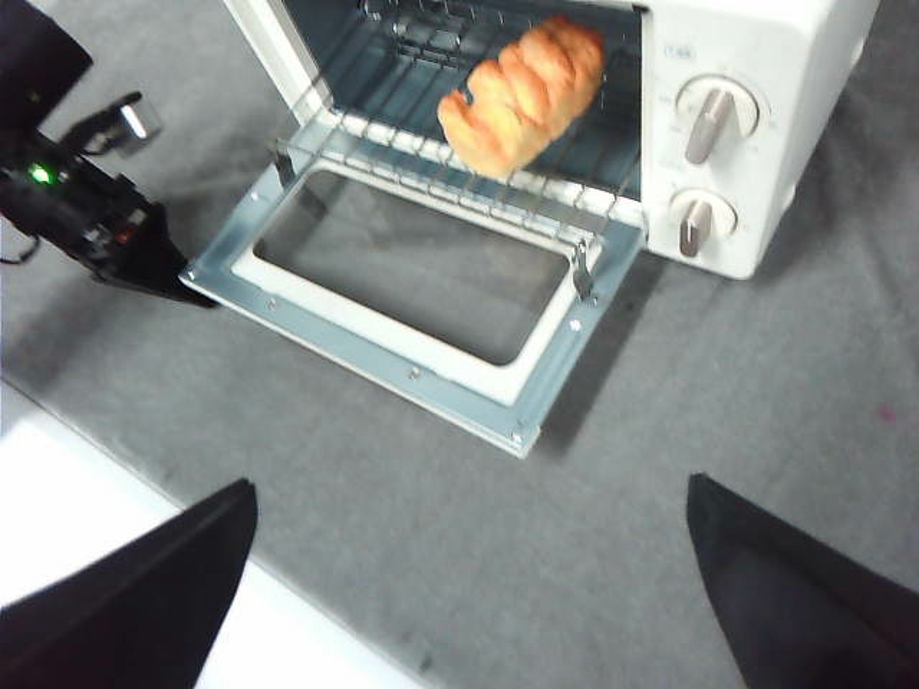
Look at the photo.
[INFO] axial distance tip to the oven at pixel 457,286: 350 mm
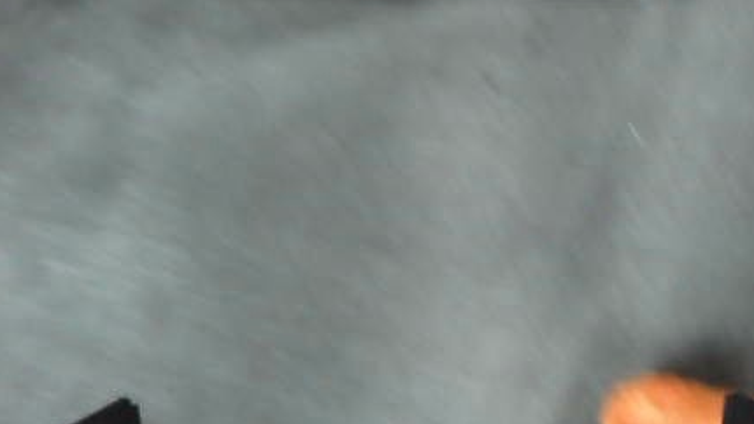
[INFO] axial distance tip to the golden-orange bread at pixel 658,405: 93 mm
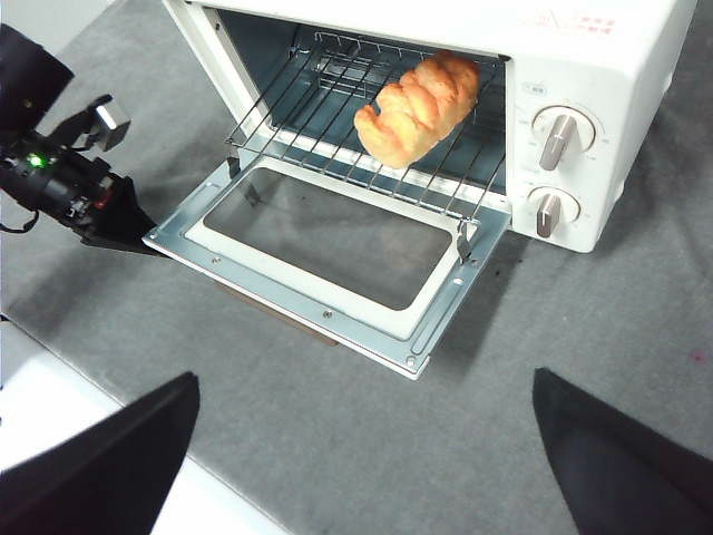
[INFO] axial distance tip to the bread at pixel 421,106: 285 mm
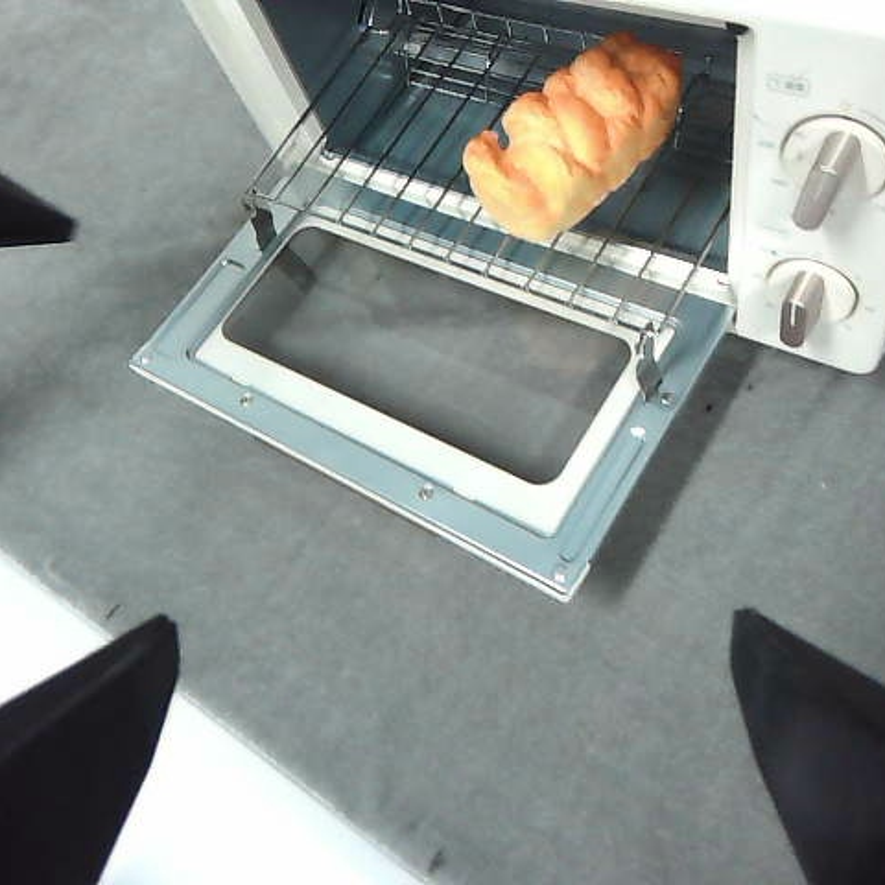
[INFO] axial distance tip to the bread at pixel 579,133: 279 mm
